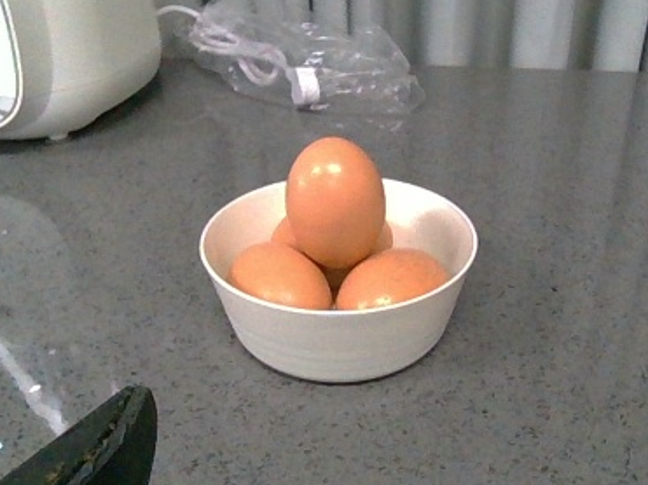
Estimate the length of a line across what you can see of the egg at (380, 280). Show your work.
Real size ~ 4.4 cm
Edges: (337, 295), (436, 261)
Size in the image = sqrt((436 - 337)**2 + (295 - 261)**2) = 105 px
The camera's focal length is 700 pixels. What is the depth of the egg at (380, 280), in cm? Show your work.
Depth = focal length * real size / size in the image = 700 * 4.4 / 105 = 29.3 cm
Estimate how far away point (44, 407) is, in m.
0.274
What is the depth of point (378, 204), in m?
0.293
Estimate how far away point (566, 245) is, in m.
0.390
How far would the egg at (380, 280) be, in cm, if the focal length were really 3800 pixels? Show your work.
Depth = focal length * real size / size in the image = 3800 * 4.4 / 105 = 159.2 cm
